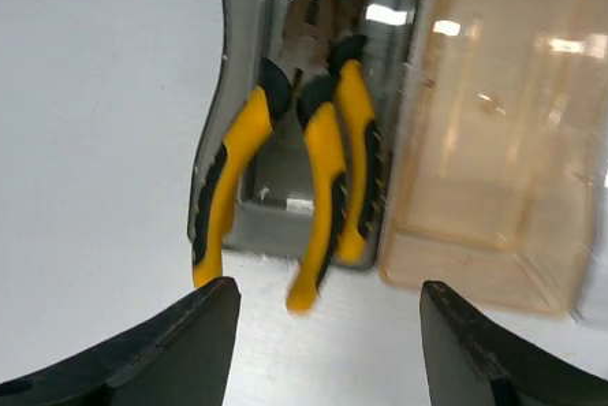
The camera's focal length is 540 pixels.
Find the distance between the amber bin at (530,99) and the camera. Report lengths in cm. 26.1 centimeters
For alignment with the smoky grey bin at (230,58), would you move the gripper left or right? left
Lateral offset, tool tip to the amber bin at (530,99), in cm? right by 9.5 centimeters
Looking down the gripper's axis, how far ahead of the tips is the smoky grey bin at (230,58), in cm? 11.5 centimeters
